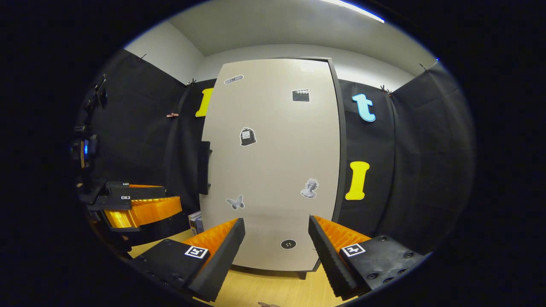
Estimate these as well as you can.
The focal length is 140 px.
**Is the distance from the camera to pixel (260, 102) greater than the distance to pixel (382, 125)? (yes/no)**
no

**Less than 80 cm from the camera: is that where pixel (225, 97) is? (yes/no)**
yes

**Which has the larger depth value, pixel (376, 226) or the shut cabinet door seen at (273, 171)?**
pixel (376, 226)

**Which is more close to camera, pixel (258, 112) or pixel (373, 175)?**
pixel (258, 112)

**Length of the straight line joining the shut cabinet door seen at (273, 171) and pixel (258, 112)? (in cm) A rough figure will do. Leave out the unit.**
17

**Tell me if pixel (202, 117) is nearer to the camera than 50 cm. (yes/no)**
no

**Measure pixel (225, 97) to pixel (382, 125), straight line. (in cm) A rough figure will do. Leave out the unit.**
104

